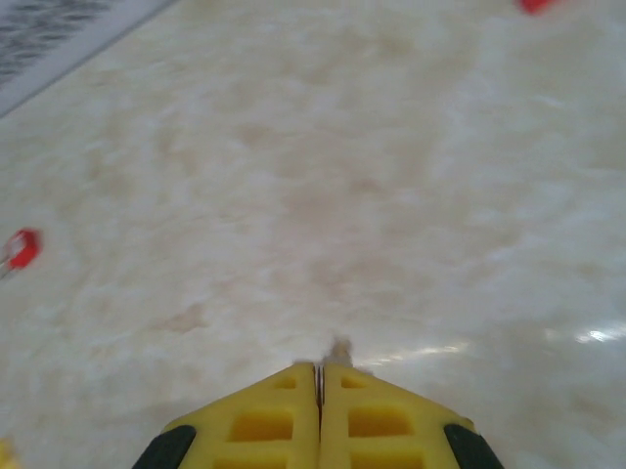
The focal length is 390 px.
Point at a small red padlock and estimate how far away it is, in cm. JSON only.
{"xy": [22, 248], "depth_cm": 52.4}
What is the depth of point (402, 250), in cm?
30.3
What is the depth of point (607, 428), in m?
0.224
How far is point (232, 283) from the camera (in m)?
0.371
